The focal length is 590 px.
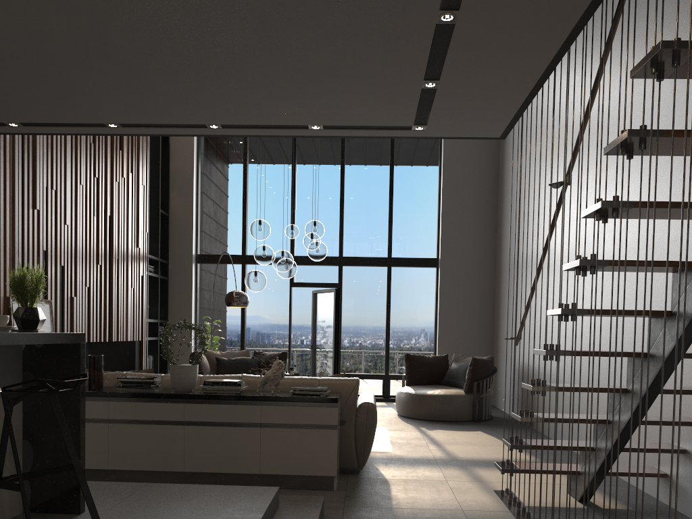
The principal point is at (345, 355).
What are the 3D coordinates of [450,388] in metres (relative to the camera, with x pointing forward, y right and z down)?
(8.50, 1.50, 0.48)

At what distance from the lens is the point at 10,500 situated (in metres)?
2.87

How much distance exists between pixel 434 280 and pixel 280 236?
283 cm

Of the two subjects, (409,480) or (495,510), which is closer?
(495,510)

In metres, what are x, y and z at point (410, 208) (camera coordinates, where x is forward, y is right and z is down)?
(10.40, 1.13, -2.59)

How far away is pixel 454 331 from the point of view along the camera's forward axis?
401 inches

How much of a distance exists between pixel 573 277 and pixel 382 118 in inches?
127

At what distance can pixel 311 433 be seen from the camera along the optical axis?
440 cm

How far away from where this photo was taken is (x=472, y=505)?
162 inches

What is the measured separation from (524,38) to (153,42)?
187 cm

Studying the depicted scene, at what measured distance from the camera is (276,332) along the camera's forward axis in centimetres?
1056

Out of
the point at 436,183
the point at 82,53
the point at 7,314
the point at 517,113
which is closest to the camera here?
the point at 82,53

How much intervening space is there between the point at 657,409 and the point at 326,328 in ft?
23.0

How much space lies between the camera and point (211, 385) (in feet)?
14.8

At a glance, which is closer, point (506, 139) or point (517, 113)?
point (517, 113)

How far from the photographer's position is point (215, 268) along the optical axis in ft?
34.6

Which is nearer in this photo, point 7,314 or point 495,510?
point 495,510

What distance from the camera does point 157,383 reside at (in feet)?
15.2

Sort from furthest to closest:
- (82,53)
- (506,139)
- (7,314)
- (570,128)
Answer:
(506,139), (570,128), (7,314), (82,53)

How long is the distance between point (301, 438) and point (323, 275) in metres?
6.42

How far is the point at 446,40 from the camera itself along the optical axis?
2.96 metres

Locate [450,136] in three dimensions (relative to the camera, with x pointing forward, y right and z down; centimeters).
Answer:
(436, 77, -162)

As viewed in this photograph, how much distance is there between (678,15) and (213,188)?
9.28 metres
